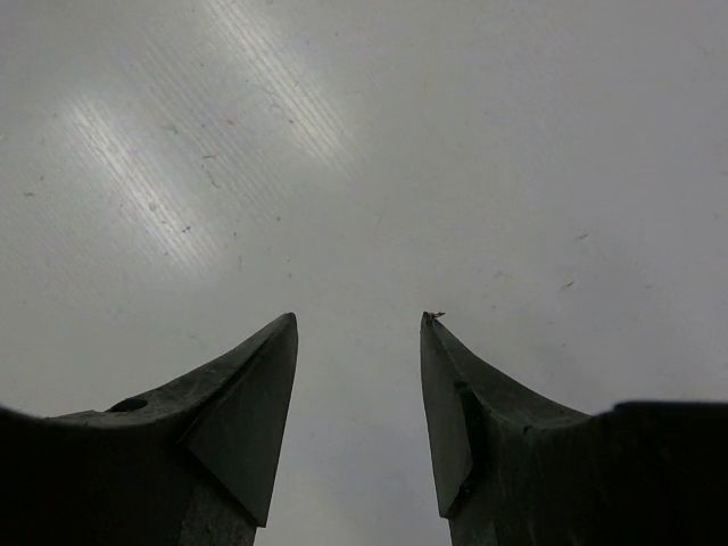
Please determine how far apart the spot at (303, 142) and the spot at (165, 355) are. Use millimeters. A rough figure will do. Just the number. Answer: 176
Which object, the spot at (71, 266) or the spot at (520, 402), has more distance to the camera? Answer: spot at (71, 266)
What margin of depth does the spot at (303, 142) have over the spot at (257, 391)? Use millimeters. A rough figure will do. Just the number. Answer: 207
